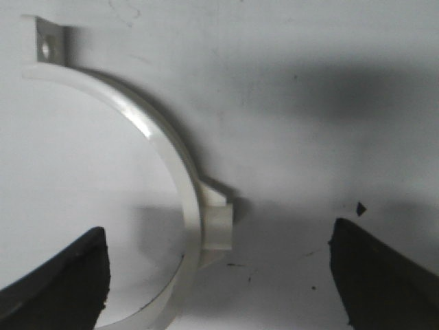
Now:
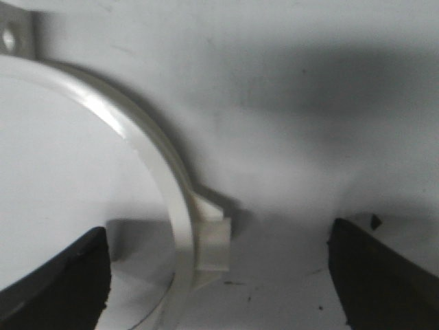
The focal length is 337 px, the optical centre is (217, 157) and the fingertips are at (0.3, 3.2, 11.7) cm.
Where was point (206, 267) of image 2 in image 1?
[211, 246]
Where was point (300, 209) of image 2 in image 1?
[295, 198]
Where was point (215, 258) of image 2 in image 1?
[219, 238]
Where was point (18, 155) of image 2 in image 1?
[47, 148]
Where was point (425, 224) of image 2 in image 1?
[407, 211]
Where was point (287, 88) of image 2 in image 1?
[282, 92]
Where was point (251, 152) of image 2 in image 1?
[250, 146]
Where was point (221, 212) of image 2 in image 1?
[224, 198]
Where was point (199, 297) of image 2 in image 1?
[205, 277]
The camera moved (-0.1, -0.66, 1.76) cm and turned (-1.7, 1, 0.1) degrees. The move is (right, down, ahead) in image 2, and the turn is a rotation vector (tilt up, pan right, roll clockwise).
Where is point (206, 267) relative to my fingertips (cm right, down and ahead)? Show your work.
In image 1: (211, 246)
Lens distortion: small
Corrected for the turn = (211, 246) rotated by (1.7, -1, -0.1) degrees = (205, 235)
Shift in y = 235 - 267 = -32 px
Pixels from centre = 235 - 157 = 78 px
Depth = (focal length · move down - pixels from centre · move ahead) / shift = (337 · (-0.66) - 78 · 1.76) / (-32) = (-222.42 - 137.28) / (-32) = -359.7 / (-32) = 11.2 cm
Right of the camera = (x - centre x) · depth / focal length = (206 - 217) · 11.2 / 337 = -0.4 cm
Down from the camera = (y - centre y) · depth / focal length = (267 - 157) · 11.2 / 337 = 3.7 cm
From the fingertips = (right, down, depth) - fingertips = (-0.4, 3.7, 11.2) - (0.3, 3.2, 11.7) = (-0.7, 0.5, -0.5) cm
Between the fingers? yes
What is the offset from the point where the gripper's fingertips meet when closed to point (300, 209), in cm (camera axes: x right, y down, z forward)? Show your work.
In image 1: (295, 198)
Lens distortion: small
Corrected for the turn = (295, 198) rotated by (1.7, -1, -0.1) degrees = (289, 188)
Shift in y = 188 - 209 = -21 px
Pixels from centre = 188 - 157 = 31 px
Depth = (focal length · move down - pixels from centre · move ahead) / shift = (337 · (-0.66) - 31 · 1.76) / (-21) = (-222.42 - 54.56) / (-21) = -276.98 / (-21) = 13.2 cm
Right of the camera = (x - centre x) · depth / focal length = (300 - 217) · 13.2 / 337 = 3.3 cm
Down from the camera = (y - centre y) · depth / focal length = (209 - 157) · 13.2 / 337 = 2.0 cm
From the fingertips = (right, down, depth) - fingertips = (3.3, 2.0, 13.2) - (0.3, 3.2, 11.7) = (3.0, -1.2, 1.5) cm
Between the fingers? no
